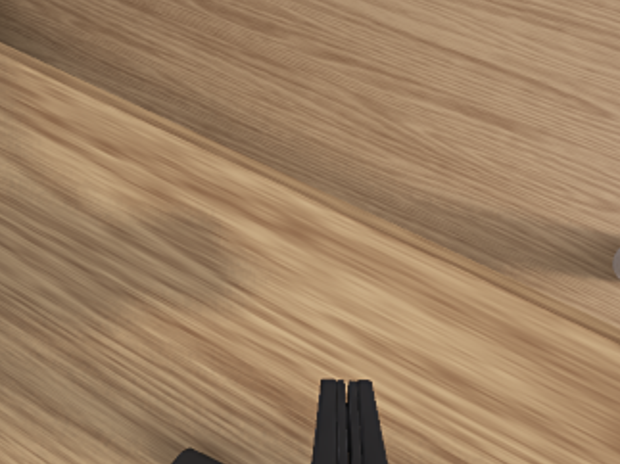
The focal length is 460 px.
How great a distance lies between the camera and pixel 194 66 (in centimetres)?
110.1

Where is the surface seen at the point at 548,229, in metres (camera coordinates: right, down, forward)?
(0.484, -0.006, 0.930)

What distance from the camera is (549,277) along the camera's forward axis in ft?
3.11

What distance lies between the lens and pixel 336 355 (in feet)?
0.78

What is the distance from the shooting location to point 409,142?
98.1 centimetres

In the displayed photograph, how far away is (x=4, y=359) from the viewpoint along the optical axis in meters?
0.32

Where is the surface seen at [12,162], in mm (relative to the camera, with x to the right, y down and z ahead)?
(-180, -43, 279)

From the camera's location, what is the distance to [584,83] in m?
0.86

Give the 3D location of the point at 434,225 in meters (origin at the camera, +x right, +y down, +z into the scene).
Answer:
(0.273, -0.015, 1.000)

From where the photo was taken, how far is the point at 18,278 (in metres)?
0.30

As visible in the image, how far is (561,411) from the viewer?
8.12 inches

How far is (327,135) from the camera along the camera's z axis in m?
1.03
